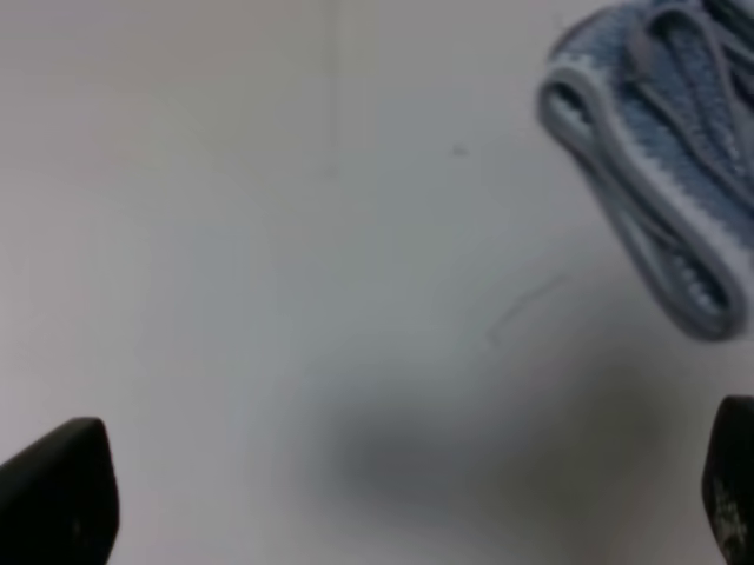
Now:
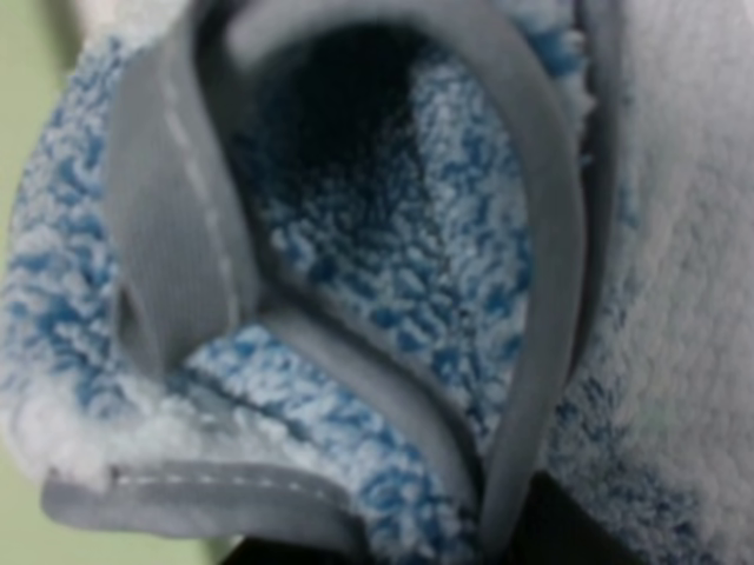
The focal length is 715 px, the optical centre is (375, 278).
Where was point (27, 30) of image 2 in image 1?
out of view
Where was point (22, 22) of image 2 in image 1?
out of view
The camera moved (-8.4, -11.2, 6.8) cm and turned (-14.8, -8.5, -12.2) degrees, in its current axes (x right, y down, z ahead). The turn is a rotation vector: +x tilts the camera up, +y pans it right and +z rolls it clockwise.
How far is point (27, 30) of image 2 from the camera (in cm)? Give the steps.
In image 1: out of view, so can't triangulate
Estimated depth ≈ 19.4 cm
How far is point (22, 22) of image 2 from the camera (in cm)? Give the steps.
In image 1: out of view, so can't triangulate
Estimated depth ≈ 19.4 cm
